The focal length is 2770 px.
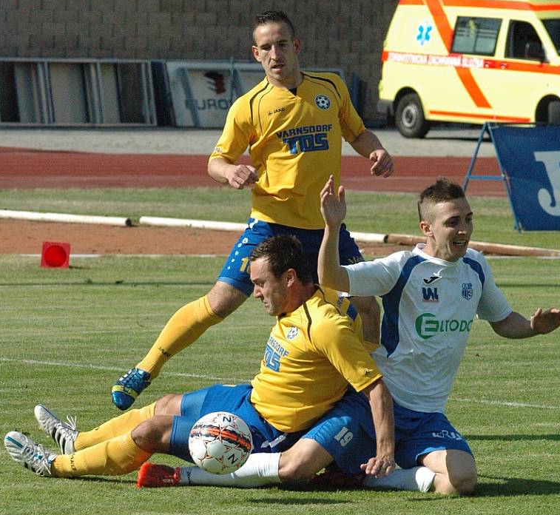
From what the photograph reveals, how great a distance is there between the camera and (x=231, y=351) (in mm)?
20579

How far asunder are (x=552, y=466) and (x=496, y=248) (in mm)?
20180

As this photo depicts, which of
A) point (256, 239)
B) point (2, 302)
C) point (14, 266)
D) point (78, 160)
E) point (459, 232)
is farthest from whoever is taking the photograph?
point (78, 160)

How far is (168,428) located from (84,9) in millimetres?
64574

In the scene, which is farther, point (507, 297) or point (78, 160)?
point (78, 160)

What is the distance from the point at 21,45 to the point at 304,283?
63060 mm

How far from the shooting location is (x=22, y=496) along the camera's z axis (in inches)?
473

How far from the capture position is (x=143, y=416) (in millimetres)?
13330

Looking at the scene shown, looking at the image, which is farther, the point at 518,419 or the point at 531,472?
the point at 518,419

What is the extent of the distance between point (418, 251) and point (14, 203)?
31.2 metres

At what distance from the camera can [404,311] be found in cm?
1302

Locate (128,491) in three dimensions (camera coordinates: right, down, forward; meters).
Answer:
(-0.68, 1.05, 12.44)

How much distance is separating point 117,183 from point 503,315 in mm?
38727

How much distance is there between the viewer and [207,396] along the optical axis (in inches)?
516

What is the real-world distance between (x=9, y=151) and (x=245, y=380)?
1782 inches

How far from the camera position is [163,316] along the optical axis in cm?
2408

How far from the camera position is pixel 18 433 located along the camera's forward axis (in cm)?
1309

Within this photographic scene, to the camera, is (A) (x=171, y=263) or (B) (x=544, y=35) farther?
(B) (x=544, y=35)

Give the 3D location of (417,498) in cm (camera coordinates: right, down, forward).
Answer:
(61, 107, 1231)

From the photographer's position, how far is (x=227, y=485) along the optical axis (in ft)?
41.7

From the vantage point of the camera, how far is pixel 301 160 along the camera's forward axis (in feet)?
51.7

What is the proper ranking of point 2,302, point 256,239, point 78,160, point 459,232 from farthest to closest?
1. point 78,160
2. point 2,302
3. point 256,239
4. point 459,232

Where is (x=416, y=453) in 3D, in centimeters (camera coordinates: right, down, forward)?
(63, 90, 1280)
